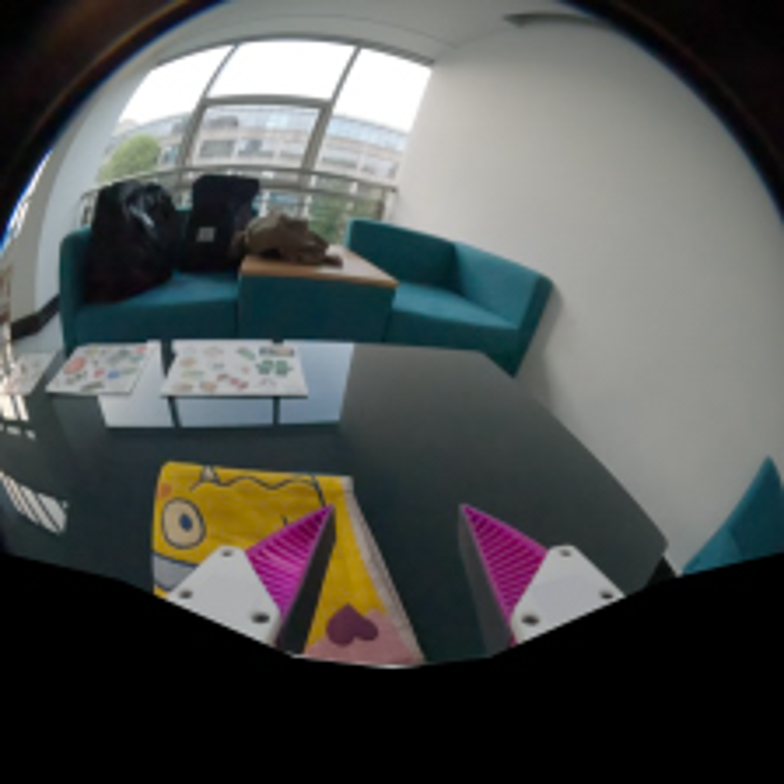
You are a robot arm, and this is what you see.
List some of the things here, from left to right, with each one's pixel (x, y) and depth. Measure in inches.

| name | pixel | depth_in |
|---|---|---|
| black backpack | [222, 204] | 34.9 |
| brown bag | [271, 236] | 30.1 |
| wooden top side table | [351, 271] | 34.8 |
| yellow cartoon cloth | [358, 617] | 6.3 |
| teal sofa | [456, 295] | 57.4 |

